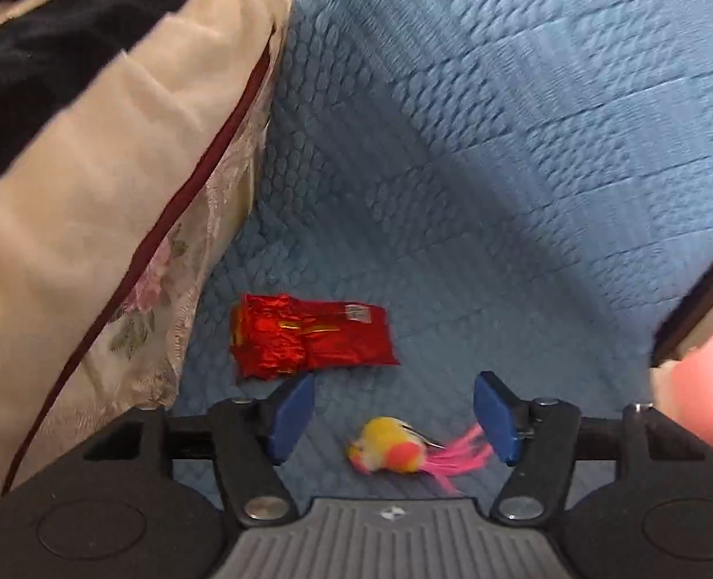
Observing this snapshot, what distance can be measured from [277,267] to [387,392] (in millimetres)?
113

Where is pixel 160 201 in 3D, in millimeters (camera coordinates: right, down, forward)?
(-88, -38, 176)

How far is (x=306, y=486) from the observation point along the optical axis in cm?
20.7

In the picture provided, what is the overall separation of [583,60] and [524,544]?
9.97 inches

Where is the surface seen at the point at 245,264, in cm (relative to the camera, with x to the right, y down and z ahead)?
(-7.7, -1.7, 29.0)

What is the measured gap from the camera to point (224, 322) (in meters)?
0.262

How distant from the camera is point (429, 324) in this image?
0.297m

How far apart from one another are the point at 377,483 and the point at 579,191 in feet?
0.747

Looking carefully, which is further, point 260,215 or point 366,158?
point 260,215

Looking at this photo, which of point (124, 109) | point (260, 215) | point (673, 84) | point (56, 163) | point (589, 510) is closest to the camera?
point (589, 510)

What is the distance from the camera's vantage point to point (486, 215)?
0.292 m

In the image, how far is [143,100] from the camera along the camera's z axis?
0.153 metres

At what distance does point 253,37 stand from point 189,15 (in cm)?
4.1

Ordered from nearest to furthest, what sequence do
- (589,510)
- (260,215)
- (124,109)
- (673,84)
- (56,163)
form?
(589,510) < (56,163) < (124,109) < (673,84) < (260,215)

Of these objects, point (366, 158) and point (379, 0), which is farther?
point (366, 158)

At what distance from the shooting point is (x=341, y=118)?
261 millimetres

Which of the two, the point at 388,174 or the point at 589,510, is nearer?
the point at 589,510

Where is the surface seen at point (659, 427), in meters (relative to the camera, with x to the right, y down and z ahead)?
(0.068, 0.032, 0.076)

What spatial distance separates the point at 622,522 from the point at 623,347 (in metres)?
0.323

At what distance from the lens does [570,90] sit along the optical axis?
0.711 feet

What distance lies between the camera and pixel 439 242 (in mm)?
310

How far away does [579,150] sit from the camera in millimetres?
241

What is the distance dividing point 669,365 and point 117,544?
429 millimetres
